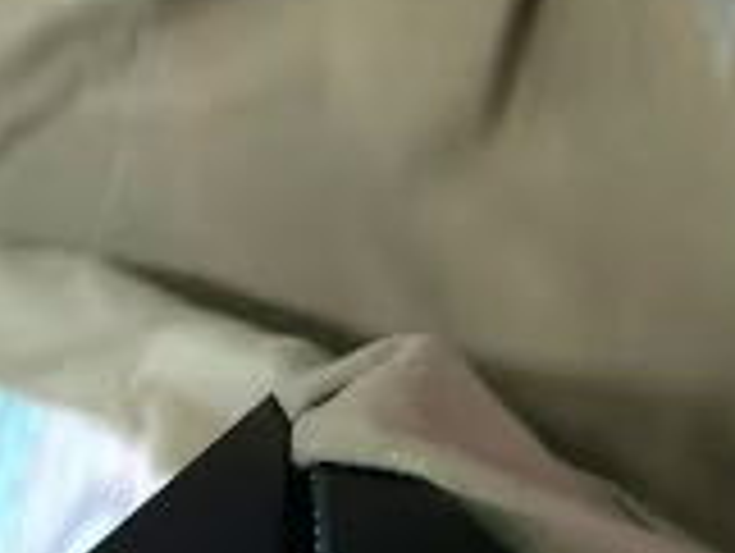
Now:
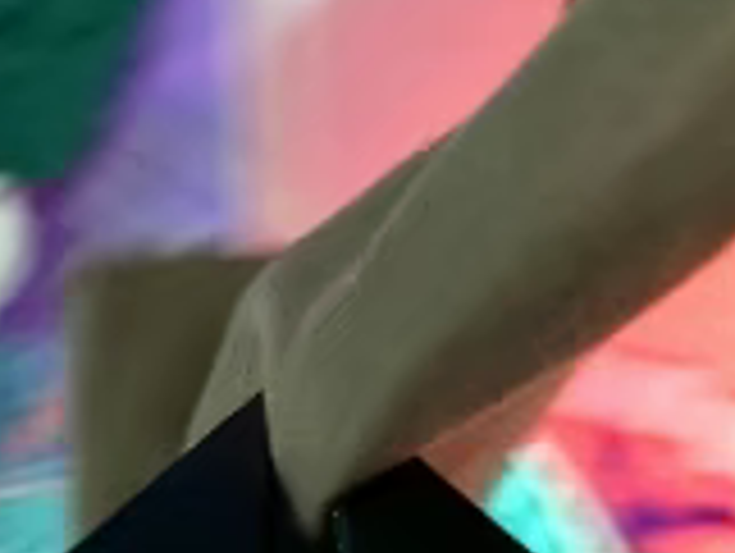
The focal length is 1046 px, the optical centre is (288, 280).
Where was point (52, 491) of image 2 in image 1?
out of view
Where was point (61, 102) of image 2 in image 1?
out of view
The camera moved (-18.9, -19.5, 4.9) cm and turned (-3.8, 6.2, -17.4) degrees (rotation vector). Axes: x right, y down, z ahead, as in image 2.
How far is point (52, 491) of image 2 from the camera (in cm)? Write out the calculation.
Match in image 1: out of view, so can't triangulate
Depth ~ 64.3 cm
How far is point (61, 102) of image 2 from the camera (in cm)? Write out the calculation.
Match in image 1: out of view, so can't triangulate
Depth ~ 65.3 cm
